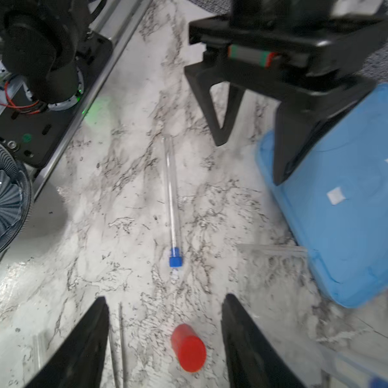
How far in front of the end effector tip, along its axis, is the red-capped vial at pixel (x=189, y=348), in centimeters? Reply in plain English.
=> Depth-wise, along the approach, the red-capped vial at pixel (x=189, y=348) lies in front of the fingers by 6.2 centimeters.
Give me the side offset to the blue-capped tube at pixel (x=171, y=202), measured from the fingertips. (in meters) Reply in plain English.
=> Compared with the fingertips, the blue-capped tube at pixel (x=171, y=202) sits off to the side by 0.015 meters to the right.
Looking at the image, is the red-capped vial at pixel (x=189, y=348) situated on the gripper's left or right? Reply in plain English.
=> In this image, the red-capped vial at pixel (x=189, y=348) sits on the gripper's right.
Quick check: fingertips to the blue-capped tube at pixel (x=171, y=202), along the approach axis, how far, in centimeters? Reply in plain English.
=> Moving straight along its axis, the tool tip reaches the level of the blue-capped tube at pixel (x=171, y=202) after 18.0 centimeters.
